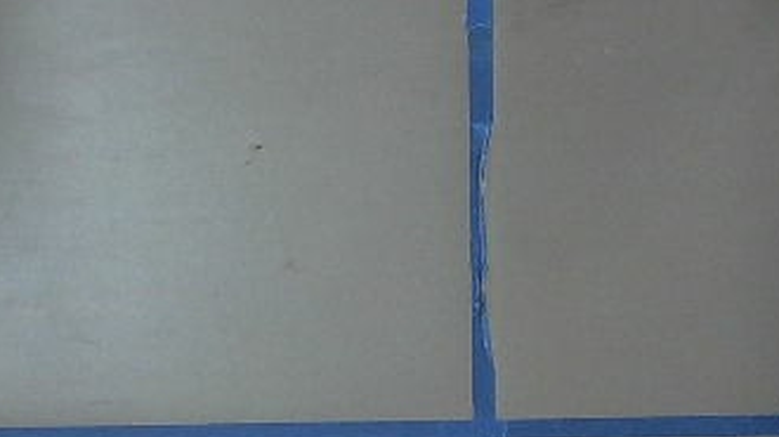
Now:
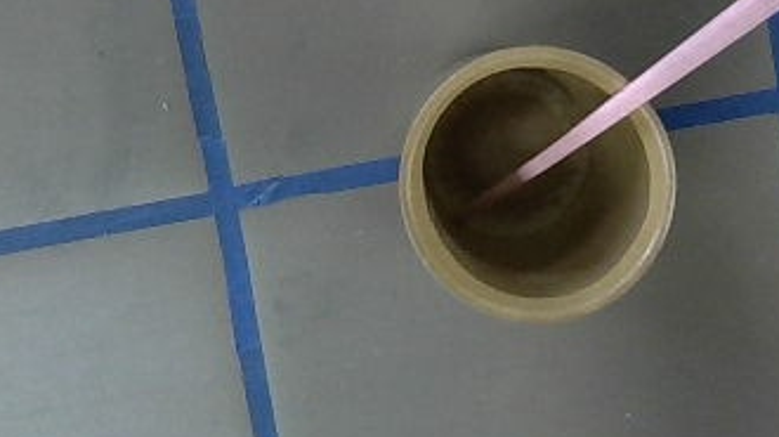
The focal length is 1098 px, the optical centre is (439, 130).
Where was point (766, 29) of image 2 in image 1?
out of view
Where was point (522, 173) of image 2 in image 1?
out of view
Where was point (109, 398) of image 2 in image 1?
[331, 54]
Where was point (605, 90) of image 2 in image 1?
out of view
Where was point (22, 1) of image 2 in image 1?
out of view
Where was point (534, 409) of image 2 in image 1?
[754, 134]
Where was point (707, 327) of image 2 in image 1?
out of view
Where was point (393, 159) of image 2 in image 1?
out of view
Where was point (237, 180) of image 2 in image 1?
out of view
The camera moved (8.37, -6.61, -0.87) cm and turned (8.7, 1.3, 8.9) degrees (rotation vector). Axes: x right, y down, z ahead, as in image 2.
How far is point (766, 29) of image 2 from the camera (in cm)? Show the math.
Match in image 1: out of view, so can't triangulate
Estimated depth ~ 45.2 cm
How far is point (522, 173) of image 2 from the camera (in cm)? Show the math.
Match in image 1: out of view, so can't triangulate
Estimated depth ~ 38.3 cm
